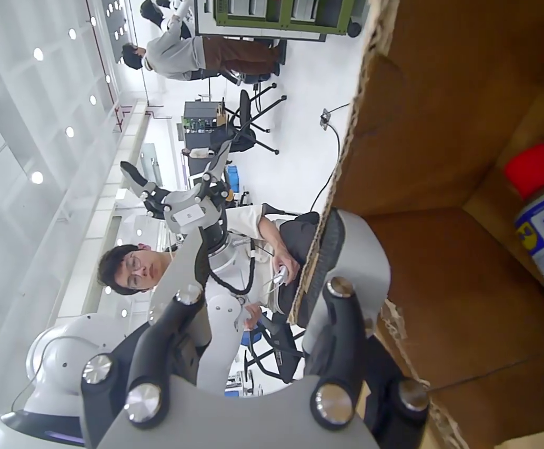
What's the camera's distance to the surface at (243,230)?
It's roughly 105.6 cm from the lens.
The surface at (241,273) — depth?
Maybe 100.2 cm.
How much more depth does the surface at (305,79) have than the surface at (113,274)?
Around 131.7 cm deeper.
